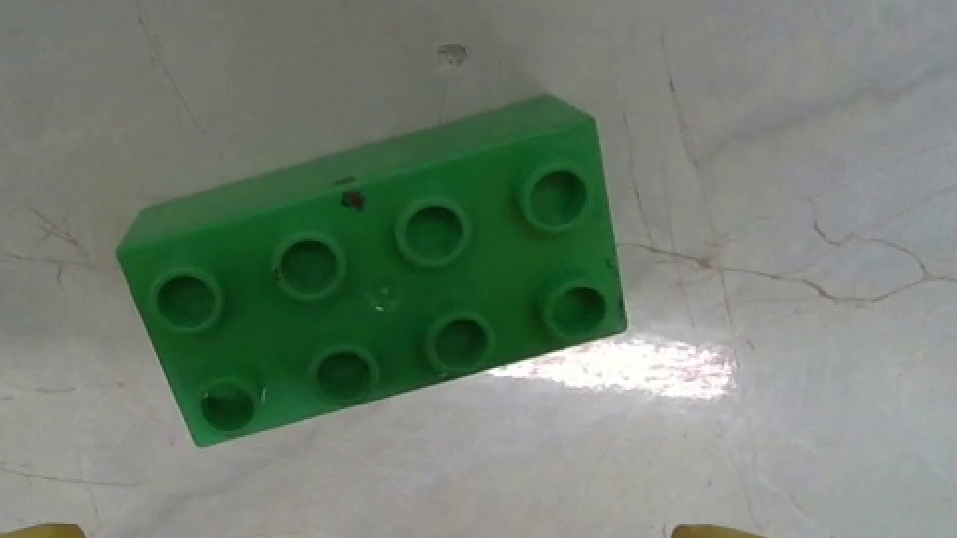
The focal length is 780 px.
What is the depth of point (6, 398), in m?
0.125
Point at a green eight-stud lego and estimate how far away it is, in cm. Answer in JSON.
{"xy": [380, 271], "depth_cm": 10.1}
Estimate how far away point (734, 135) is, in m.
0.120
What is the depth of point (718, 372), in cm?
13.5
